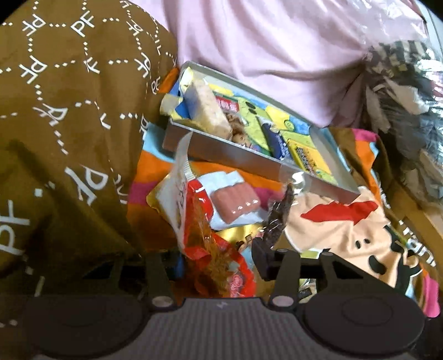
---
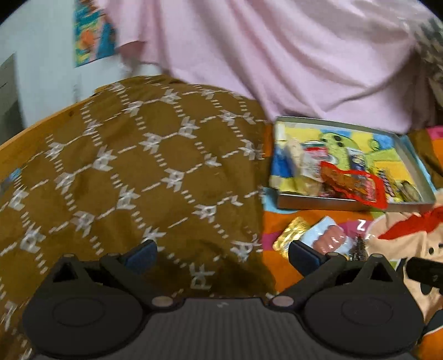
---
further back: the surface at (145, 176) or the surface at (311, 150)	the surface at (311, 150)
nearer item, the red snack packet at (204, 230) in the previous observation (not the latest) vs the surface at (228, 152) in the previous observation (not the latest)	the red snack packet at (204, 230) in the previous observation (not the latest)
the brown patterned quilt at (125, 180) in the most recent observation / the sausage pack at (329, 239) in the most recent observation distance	29.4 centimeters
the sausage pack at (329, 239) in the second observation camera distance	25.3 centimeters
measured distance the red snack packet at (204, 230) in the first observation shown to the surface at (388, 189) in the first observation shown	58.4 centimeters
